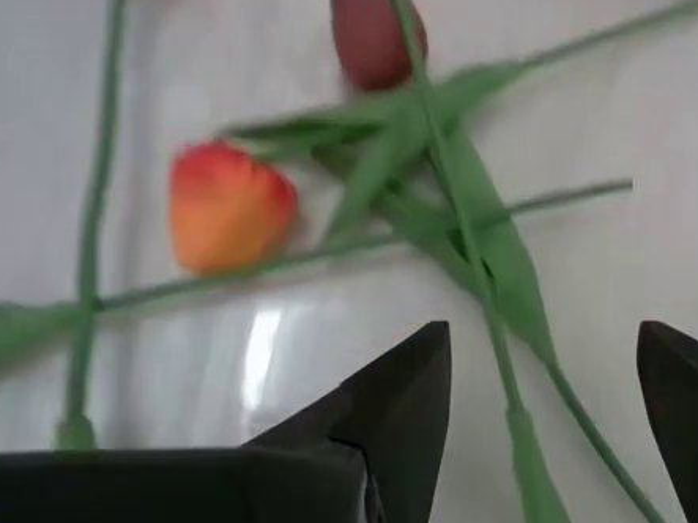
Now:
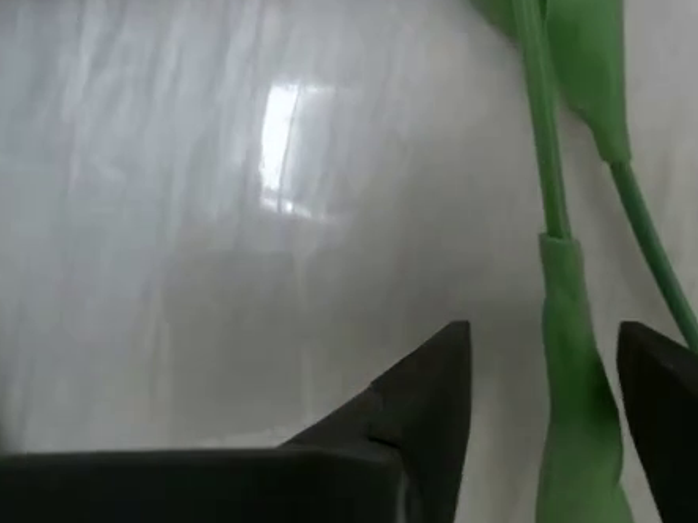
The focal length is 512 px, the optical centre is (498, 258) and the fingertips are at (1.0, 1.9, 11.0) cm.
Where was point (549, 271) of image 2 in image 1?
[513, 433]
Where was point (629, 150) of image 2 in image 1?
[554, 352]
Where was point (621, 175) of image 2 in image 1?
[555, 373]
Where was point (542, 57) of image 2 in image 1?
[494, 309]
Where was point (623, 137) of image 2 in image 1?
[549, 344]
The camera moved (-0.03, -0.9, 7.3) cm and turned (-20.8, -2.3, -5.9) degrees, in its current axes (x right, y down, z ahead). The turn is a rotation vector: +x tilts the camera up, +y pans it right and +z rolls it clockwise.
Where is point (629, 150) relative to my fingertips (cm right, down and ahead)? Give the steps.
Match in image 1: (554, 352)
Lens distortion: small
Corrected for the turn = (554, 352) rotated by (20.8, 2.3, 5.9) degrees = (575, 171)
Disparity in x = 575 - 629 = -54 px
Pixels from centre = 575 - 498 = 77 px
Depth = (focal length * move right - pixels from centre * move ahead) / disparity = (512 * (-0.03) - 77 * 7.3) / (-54) = (-15.36 - 562.1) / (-54) = -577.46 / (-54) = 10.7 cm
Right of the camera = (x - centre x) * depth / focal length = (629 - 498) * 10.7 / 512 = 2.7 cm
Down from the camera = (y - centre y) * depth / focal length = (150 - 258) * 10.7 / 512 = -2.3 cm
From the fingertips = (right, down, depth) - fingertips = (2.7, -2.3, 10.7) - (1.0, 1.9, 11.0) = (1.7, -4.2, -0.3) cm
Between the fingers? no
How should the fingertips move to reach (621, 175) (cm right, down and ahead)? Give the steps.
Match in image 1: (555, 373)
Lens distortion: small
Corrected for the turn = (555, 373) rotated by (20.8, 2.3, 5.9) degrees = (573, 191)
Disparity in x = 573 - 621 = -48 px
Pixels from centre = 573 - 498 = 75 px
Depth = (focal length * move right - pixels from centre * move ahead) / disparity = (512 * (-0.03) - 75 * 7.3) / (-48) = (-15.36 - 547.5) / (-48) = -562.86 / (-48) = 11.7 cm
Right of the camera = (x - centre x) * depth / focal length = (621 - 498) * 11.7 / 512 = 2.8 cm
Down from the camera = (y - centre y) * depth / focal length = (175 - 258) * 11.7 / 512 = -1.9 cm
From the fingertips = (right, down, depth) - fingertips = (2.8, -1.9, 11.7) - (1.0, 1.9, 11.0) = (1.8, -3.8, 0.7) cm
Between the fingers? no
